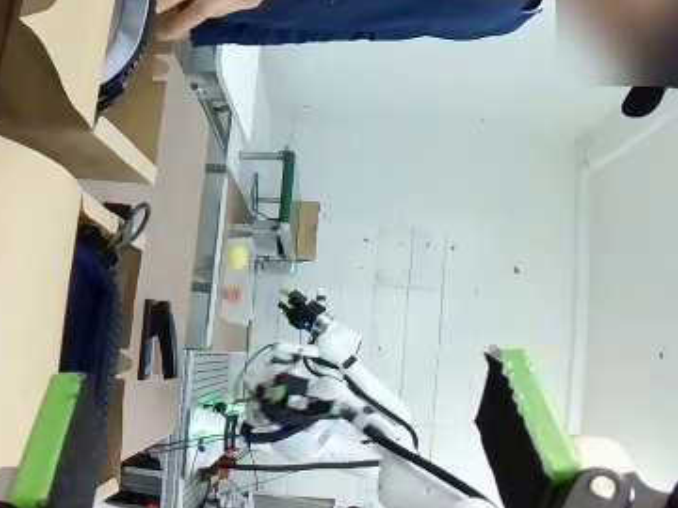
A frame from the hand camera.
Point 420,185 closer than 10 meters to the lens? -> Yes
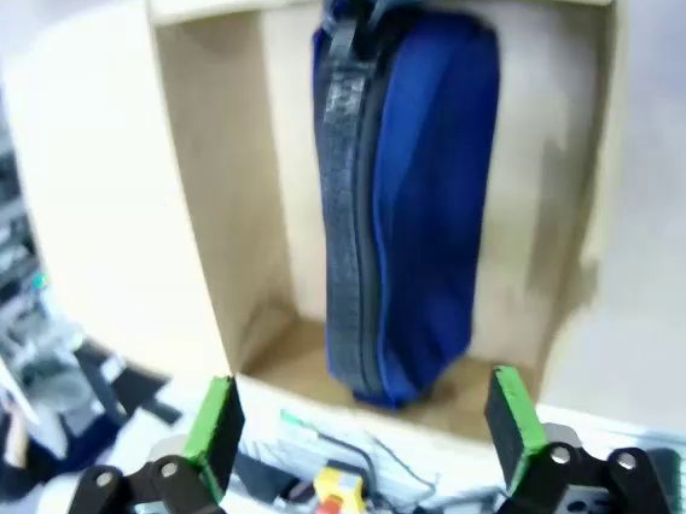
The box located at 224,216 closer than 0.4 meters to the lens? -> Yes
